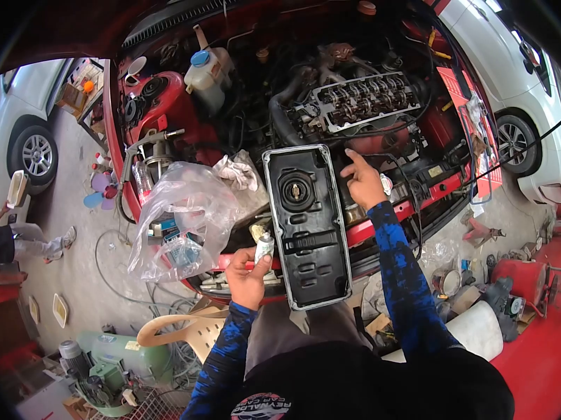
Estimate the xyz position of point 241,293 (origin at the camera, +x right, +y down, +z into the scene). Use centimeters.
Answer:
(-7.2, 15.2, 37.2)

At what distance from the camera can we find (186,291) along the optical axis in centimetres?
123.3

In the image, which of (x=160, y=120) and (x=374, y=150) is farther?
(x=374, y=150)

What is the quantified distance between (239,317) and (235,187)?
30.7 cm

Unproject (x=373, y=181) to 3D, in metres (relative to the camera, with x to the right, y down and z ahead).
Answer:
(0.185, -0.058, 0.401)

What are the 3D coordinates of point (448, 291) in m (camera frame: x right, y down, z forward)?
(1.211, 0.565, 1.118)

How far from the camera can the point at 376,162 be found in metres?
0.715

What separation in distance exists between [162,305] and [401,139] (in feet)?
5.383

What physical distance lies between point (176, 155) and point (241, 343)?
529mm

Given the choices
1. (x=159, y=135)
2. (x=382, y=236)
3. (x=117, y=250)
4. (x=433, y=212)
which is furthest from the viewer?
(x=117, y=250)

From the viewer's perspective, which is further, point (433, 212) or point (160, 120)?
point (433, 212)

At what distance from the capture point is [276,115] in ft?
1.877

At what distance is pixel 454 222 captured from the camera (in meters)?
1.283

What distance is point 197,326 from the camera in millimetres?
867

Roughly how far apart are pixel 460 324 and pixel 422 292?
114.4 cm

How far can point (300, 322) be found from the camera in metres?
1.216

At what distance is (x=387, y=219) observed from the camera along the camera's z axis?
0.384 meters

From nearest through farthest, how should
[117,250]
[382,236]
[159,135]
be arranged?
[382,236]
[159,135]
[117,250]

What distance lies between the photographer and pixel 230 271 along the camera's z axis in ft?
1.250

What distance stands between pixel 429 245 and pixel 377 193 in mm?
1324

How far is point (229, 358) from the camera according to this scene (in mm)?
322

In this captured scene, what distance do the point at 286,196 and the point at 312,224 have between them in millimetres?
99

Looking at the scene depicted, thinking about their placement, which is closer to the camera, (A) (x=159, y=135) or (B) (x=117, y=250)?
(A) (x=159, y=135)
